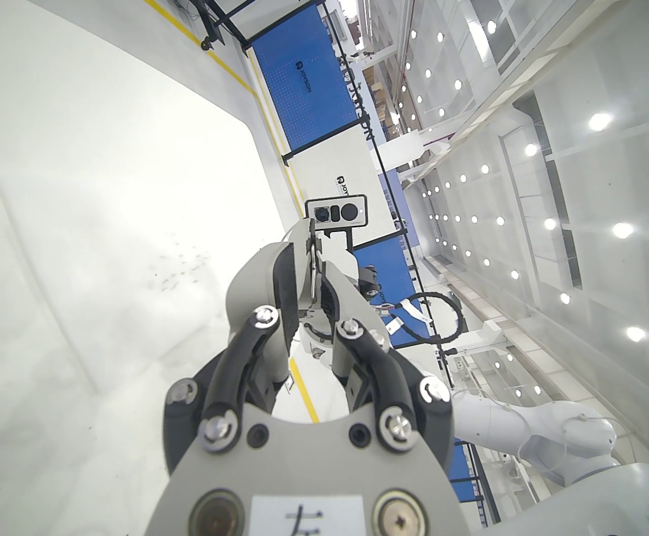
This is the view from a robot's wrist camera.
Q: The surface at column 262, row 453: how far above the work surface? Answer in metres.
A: 0.225 m
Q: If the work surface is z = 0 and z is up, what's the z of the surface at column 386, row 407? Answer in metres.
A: 0.253 m
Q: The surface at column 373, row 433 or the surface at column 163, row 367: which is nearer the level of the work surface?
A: the surface at column 163, row 367
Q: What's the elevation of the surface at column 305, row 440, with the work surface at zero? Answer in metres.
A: 0.234 m
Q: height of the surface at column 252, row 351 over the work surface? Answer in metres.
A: 0.217 m
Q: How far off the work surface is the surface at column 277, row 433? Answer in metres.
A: 0.227 m
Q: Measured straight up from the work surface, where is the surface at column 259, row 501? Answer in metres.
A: 0.225 m
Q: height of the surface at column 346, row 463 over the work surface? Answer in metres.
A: 0.243 m
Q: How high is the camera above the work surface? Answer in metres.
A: 0.263 m
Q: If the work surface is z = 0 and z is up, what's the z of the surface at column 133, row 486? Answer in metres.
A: 0.000 m
